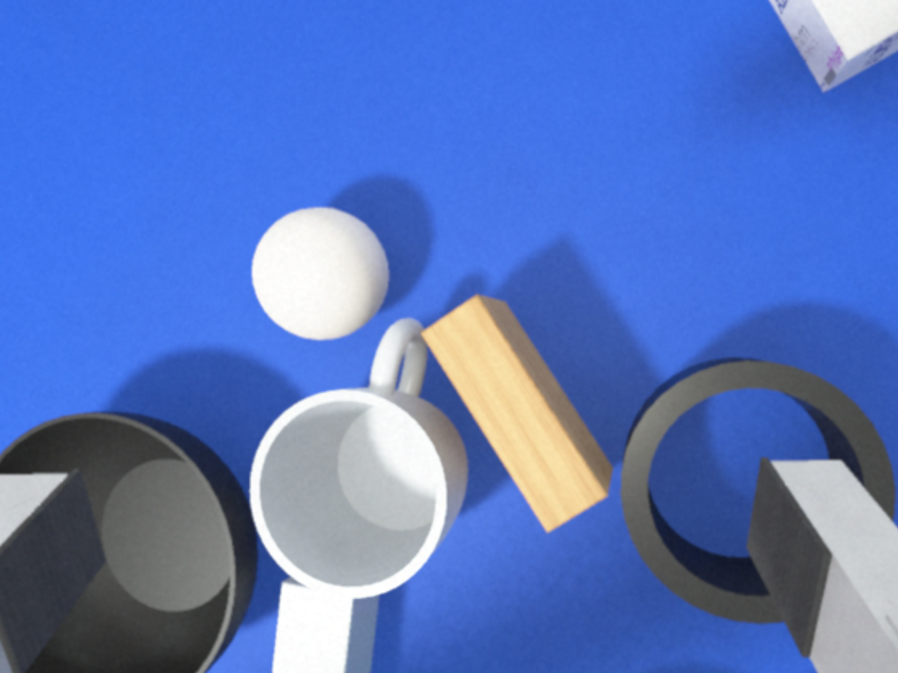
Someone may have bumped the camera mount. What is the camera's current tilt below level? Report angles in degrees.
around 75 degrees

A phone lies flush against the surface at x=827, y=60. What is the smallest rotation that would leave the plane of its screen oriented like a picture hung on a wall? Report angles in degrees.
around 0 degrees

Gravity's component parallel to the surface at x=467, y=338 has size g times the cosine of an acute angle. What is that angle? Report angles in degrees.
around 90 degrees

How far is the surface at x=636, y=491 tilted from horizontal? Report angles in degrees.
around 0 degrees

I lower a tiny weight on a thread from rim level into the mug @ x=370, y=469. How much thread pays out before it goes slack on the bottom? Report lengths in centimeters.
around 6.0 cm

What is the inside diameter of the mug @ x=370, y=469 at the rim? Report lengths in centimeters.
around 7.1 cm

